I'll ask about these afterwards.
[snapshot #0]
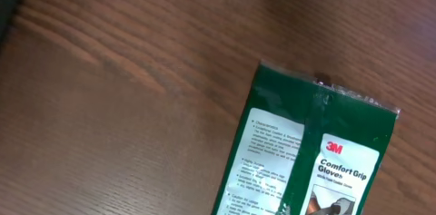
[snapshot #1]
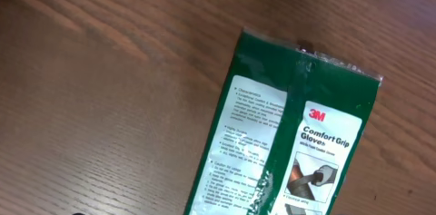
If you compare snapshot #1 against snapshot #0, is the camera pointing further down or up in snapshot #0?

Up

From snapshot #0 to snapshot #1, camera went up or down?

Down

